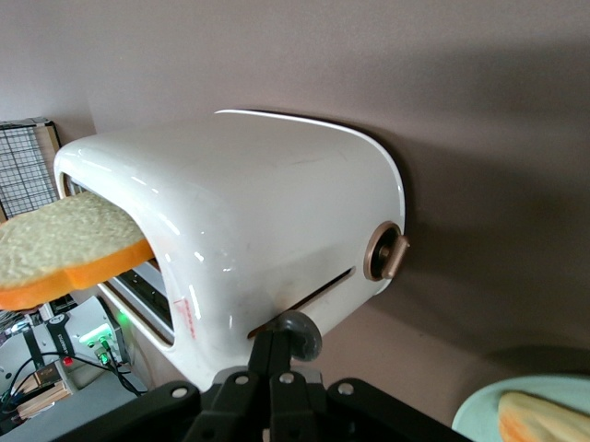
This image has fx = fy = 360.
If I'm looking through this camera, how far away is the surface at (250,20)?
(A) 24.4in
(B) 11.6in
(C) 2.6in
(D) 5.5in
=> (B) 11.6in
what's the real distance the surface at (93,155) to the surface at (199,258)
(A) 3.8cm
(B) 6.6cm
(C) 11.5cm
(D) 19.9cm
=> (C) 11.5cm
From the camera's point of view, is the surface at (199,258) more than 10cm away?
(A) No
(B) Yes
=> (B) Yes
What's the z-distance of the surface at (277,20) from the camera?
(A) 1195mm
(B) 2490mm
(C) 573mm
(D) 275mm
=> (D) 275mm
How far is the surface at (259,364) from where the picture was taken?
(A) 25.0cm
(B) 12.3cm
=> (B) 12.3cm
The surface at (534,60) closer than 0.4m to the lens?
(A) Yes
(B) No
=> (A) Yes
